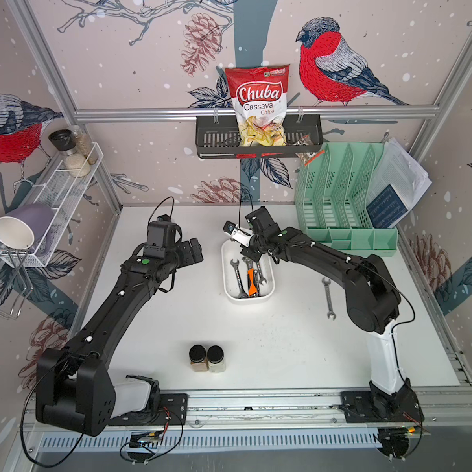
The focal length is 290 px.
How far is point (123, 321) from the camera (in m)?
0.49
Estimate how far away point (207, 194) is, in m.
1.25
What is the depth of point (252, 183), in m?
1.22
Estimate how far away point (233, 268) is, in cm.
102.6
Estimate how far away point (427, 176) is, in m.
0.90
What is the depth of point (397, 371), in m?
0.62
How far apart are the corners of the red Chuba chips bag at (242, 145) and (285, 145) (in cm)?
13.4
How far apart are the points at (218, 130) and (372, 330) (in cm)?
74.2
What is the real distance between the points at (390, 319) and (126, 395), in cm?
54.4
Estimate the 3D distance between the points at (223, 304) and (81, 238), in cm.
56.5
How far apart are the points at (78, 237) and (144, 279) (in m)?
0.60
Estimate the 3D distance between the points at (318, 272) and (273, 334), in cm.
33.8
